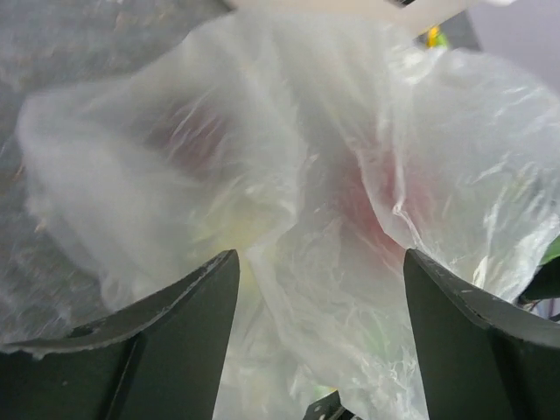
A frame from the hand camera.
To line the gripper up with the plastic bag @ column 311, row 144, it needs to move 0.2 inches to the left.
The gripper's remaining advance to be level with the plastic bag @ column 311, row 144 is 2.7 inches.
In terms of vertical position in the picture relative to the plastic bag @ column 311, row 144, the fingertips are further down.
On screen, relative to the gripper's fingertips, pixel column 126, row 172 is higher.
